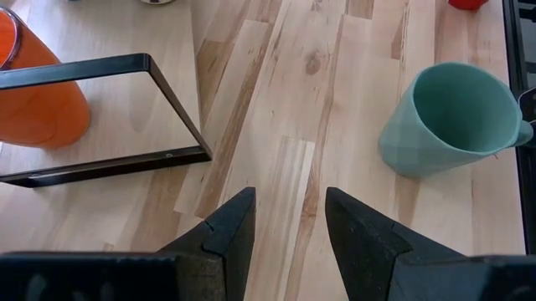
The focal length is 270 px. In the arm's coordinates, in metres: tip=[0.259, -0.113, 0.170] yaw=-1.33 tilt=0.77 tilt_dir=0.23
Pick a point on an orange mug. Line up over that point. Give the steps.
Orange mug: pixel (43, 109)
Spot straight below the gripper: (278, 244)
Error right in the image ≈ -0.194 m
Error up in the image ≈ 0.094 m
Image right, in the arm's axes = (cos(yaw), sin(yaw)) = (cos(-1.33), sin(-1.33)) = (0.238, -0.971)
Image up, in the arm's axes = (-sin(yaw), cos(yaw)) = (0.971, 0.238)
Move = error right * image right + error up * image up = -0.194 * (0.238, -0.971) + 0.094 * (0.971, 0.238) = (0.045, 0.211) m
Target = tip + move = (0.259, -0.113) + (0.045, 0.211) = (0.304, 0.098) m
Length of the move = sqrt(0.045^2 + 0.211^2) = 0.216 m
Lined up before the move (within 0.02 m)? 0.216 >= 0.02, so no
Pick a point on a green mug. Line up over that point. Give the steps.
Green mug: pixel (455, 124)
Spot straight below the gripper: (278, 244)
Error right in the image ≈ 0.183 m
Error up in the image ≈ 0.114 m
Image right, in the arm's axes = (cos(yaw), sin(yaw)) = (cos(-1.33), sin(-1.33)) = (0.238, -0.971)
Image up, in the arm's axes = (-sin(yaw), cos(yaw)) = (0.971, 0.238)
Move = error right * image right + error up * image up = 0.183 * (0.238, -0.971) + 0.114 * (0.971, 0.238) = (0.154, -0.151) m
Target = tip + move = (0.259, -0.113) + (0.154, -0.151) = (0.413, -0.264) m
Length of the move = sqrt(0.154^2 + (-0.151)^2) = 0.216 m
Lined up before the move (within 0.02 m)? 0.216 >= 0.02, so no
